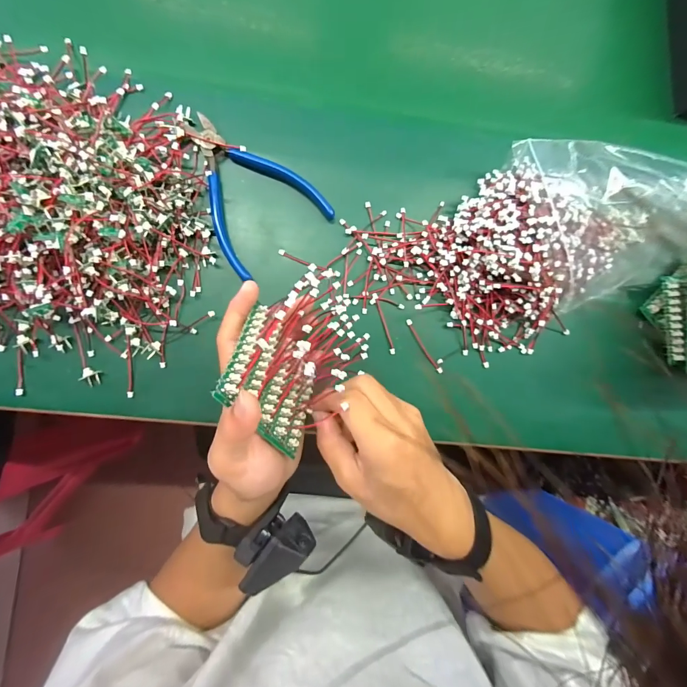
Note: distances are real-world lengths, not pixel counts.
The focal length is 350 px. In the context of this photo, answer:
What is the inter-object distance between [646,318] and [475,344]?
173 mm

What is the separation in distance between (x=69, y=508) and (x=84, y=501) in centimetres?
2.8

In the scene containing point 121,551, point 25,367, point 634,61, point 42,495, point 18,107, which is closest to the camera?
point 18,107

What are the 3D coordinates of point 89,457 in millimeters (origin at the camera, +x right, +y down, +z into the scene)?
(-602, 270, 835)

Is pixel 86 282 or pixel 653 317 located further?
pixel 653 317

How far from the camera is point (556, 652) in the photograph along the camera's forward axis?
27.8 centimetres

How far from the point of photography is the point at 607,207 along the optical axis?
0.347 metres

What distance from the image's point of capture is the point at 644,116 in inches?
17.24

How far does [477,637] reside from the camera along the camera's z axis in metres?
0.315

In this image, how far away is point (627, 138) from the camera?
1.491 feet

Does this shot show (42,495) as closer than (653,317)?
No

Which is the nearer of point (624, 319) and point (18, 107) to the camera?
point (18, 107)

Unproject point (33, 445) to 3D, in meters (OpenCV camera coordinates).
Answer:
(-0.640, 0.210, 0.727)

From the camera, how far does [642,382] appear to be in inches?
13.74

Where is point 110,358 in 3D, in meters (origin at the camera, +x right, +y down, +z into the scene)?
(-0.198, 0.013, 0.301)

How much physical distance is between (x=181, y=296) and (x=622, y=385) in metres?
0.438

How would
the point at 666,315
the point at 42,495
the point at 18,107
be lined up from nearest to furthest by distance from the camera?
the point at 18,107 → the point at 666,315 → the point at 42,495

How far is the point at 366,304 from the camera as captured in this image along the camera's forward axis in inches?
12.77

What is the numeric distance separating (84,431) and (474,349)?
89.9 cm

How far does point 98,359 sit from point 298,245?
0.650 ft

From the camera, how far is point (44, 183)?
0.257m

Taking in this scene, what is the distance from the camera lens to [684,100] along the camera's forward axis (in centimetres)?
36.7

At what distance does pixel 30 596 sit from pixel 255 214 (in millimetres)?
966
